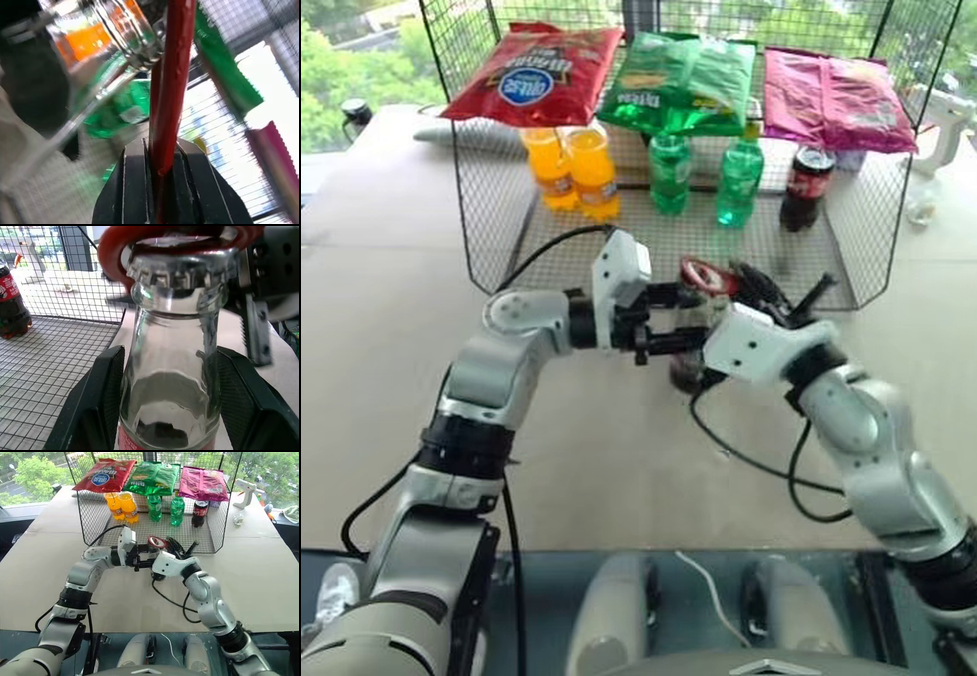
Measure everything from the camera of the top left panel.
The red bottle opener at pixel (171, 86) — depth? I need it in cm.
From the viewpoint of this photo, the red bottle opener at pixel (171, 86) is 6.2 centimetres away.

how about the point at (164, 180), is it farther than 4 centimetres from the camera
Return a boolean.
true

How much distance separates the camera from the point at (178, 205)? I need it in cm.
From the lens, the point at (178, 205) is about 6.4 centimetres away.

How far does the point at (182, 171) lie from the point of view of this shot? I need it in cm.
From where the picture was taken, the point at (182, 171) is about 7.2 centimetres away.

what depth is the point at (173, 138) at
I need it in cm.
The distance between the lens and the point at (173, 138) is 6.9 centimetres.

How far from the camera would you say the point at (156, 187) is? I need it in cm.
The point at (156, 187) lies at roughly 7.4 centimetres from the camera.

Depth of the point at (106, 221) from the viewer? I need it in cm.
In camera coordinates, the point at (106, 221) has a depth of 6.0 centimetres.

